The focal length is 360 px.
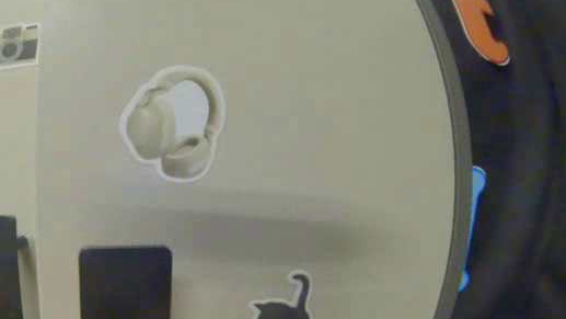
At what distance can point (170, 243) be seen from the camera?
14.6 cm

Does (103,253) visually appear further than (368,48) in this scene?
No

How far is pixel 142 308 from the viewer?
0.096m

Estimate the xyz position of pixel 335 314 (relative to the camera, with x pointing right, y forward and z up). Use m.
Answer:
(0.034, 0.167, -0.086)

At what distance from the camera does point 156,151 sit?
14.8 centimetres

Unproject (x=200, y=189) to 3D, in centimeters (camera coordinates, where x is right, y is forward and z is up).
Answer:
(-3.6, 15.2, -1.5)

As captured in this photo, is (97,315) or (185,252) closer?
(97,315)

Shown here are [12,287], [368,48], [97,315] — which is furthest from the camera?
[368,48]

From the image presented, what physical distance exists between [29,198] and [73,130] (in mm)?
78

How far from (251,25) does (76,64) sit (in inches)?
3.54

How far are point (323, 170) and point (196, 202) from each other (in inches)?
2.49

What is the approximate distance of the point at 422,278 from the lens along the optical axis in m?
0.184

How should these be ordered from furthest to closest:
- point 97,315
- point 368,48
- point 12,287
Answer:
point 368,48
point 12,287
point 97,315

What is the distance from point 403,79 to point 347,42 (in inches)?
1.55

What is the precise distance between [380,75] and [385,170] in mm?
57

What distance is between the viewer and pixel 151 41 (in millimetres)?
153

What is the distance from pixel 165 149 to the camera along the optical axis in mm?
149

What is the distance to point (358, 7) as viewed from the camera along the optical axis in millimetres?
191

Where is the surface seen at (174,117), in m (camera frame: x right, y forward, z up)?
(-0.048, 0.152, 0.022)

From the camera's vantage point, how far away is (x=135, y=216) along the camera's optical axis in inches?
5.61

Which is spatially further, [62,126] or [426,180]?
[426,180]

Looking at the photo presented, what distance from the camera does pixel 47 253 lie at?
0.421ft

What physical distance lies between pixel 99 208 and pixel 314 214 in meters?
0.101
